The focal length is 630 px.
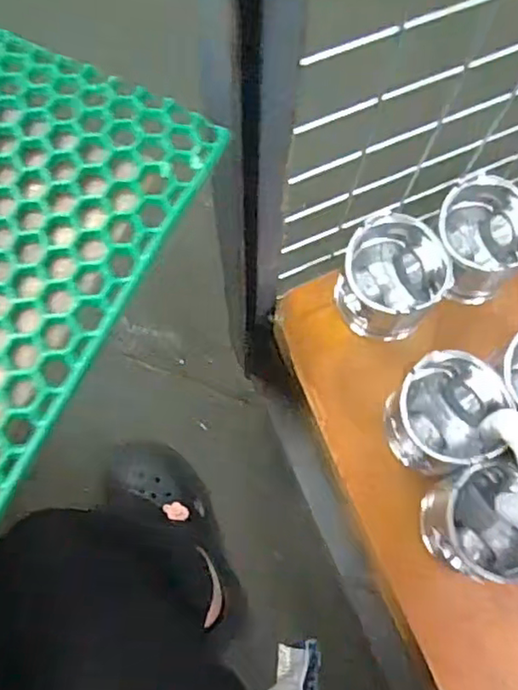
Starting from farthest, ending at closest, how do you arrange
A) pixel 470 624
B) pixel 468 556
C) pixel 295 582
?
1. pixel 295 582
2. pixel 470 624
3. pixel 468 556

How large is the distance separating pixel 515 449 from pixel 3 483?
392 mm

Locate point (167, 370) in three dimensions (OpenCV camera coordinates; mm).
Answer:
(-124, 35, 851)

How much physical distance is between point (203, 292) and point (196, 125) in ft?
2.038

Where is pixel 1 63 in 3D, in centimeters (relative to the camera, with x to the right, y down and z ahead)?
(-9.5, -10.4, 23.1)

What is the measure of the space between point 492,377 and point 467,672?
0.245 m

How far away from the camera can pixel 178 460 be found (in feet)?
2.790

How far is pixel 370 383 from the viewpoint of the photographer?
605mm

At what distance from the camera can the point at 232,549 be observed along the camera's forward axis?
2.746 ft

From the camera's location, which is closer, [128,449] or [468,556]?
[468,556]

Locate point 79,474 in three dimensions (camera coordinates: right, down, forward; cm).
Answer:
(-22.9, 16.6, 80.4)

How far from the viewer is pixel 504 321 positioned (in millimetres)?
626

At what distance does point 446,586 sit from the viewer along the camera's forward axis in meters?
0.542

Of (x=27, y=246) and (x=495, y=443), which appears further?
(x=495, y=443)

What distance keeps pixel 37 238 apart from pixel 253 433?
674 mm

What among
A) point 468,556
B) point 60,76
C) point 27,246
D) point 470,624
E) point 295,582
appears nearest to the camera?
point 27,246

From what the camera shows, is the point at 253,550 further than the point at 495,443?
Yes

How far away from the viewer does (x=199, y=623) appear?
711mm

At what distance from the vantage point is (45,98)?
0.737 feet

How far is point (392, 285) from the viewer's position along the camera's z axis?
0.594 m

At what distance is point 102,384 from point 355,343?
369 millimetres

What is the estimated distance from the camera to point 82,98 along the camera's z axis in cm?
22.7

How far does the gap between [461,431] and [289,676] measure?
0.900 feet
